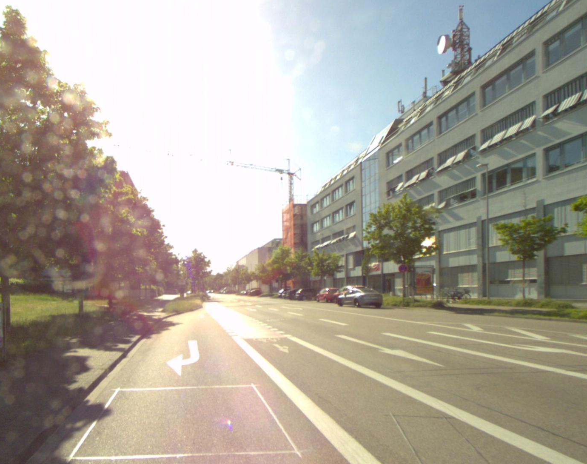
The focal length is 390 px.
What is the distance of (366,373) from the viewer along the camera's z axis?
758 centimetres

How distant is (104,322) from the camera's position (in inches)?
625

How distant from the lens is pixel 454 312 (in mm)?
25036

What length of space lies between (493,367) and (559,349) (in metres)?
3.38

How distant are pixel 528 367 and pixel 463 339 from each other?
404 centimetres

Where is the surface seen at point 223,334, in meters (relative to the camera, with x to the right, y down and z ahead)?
(-2.61, 3.71, 13.69)

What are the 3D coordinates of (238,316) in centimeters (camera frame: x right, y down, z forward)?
(-324, 483, 2173)

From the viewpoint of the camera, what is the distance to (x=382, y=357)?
30.6 feet

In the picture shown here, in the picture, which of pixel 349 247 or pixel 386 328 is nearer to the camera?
pixel 386 328

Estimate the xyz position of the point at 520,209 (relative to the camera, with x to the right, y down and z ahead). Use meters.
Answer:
(15.36, -1.18, 33.20)

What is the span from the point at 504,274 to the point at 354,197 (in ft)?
93.1

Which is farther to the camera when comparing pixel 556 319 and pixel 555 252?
pixel 555 252

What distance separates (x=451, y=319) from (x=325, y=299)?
22.0 m

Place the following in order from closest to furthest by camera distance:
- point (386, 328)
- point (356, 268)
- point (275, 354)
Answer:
point (275, 354), point (386, 328), point (356, 268)

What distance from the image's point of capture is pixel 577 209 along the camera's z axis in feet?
58.2

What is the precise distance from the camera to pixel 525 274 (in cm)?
3254

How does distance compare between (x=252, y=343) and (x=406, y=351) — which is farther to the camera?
(x=252, y=343)

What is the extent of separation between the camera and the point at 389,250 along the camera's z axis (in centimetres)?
3178

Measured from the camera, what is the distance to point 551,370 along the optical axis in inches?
322

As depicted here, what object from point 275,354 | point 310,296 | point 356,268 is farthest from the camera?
point 356,268

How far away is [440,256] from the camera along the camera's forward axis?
41.3 meters

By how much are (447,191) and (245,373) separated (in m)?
37.4

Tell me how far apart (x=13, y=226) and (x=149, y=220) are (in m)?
18.2
